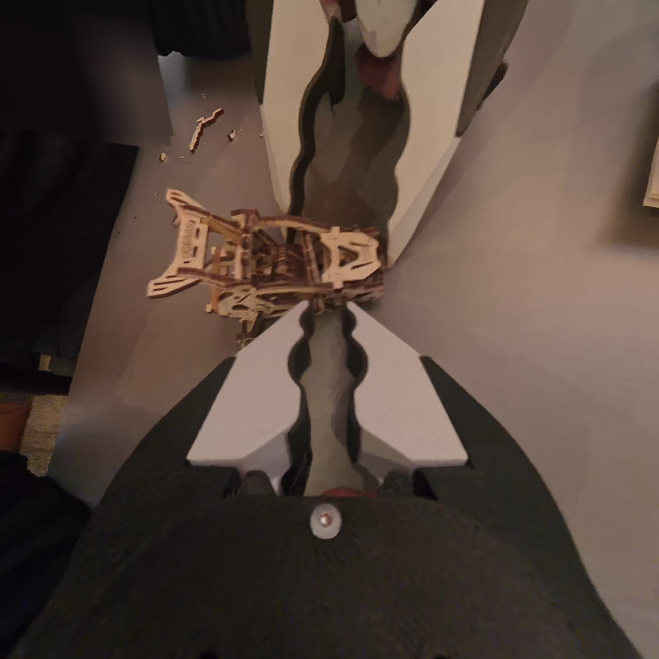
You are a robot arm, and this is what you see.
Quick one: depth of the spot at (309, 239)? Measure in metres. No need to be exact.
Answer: The camera is 0.15 m from the spot at (309, 239).
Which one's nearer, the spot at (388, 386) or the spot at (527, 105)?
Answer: The spot at (388, 386) is nearer the lens.
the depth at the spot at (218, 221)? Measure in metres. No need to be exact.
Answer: I'd say 0.14 m.
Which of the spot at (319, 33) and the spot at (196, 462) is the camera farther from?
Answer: The spot at (319, 33) is deeper.
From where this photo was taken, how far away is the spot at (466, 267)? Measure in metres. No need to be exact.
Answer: It's about 0.14 m away.
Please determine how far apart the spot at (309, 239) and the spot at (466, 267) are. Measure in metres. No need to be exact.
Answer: approx 0.08 m
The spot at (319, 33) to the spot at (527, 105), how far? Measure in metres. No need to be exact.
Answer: They're about 0.12 m apart.
